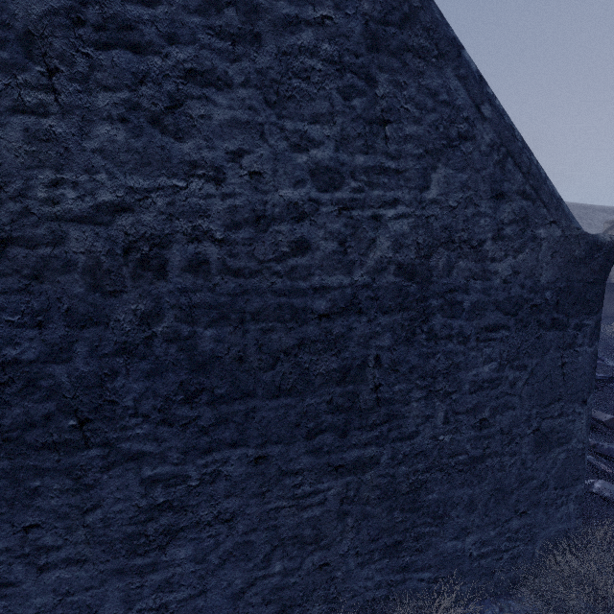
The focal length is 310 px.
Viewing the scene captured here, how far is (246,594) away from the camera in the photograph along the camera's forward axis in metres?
2.18

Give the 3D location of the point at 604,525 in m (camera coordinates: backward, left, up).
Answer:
(-3.22, -3.12, -2.29)

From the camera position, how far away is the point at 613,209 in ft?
99.0

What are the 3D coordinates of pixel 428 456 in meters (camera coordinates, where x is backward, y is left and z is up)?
(-2.51, -0.99, -1.22)

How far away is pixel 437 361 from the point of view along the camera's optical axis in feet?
7.99

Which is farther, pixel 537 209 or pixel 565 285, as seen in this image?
pixel 565 285

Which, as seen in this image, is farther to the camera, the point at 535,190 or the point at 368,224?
the point at 535,190

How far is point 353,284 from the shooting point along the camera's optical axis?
2.16 metres

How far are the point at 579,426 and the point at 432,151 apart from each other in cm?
292

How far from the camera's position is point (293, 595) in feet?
7.47

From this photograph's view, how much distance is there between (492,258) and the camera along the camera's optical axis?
8.08 feet

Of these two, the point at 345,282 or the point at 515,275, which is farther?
the point at 515,275

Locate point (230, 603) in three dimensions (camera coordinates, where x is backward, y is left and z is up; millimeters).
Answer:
(-2156, 536, -2085)

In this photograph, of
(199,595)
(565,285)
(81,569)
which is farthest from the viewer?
(565,285)

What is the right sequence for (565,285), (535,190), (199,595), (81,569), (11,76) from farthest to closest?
(565,285) > (535,190) > (199,595) > (81,569) > (11,76)

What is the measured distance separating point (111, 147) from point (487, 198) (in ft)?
8.41

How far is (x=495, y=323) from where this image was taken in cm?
255

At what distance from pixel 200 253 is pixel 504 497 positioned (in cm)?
327

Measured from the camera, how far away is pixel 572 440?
2918 millimetres

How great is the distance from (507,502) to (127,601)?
121 inches

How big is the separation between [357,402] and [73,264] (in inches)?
78.5

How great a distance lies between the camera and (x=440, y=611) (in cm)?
243

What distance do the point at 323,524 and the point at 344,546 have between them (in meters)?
0.27
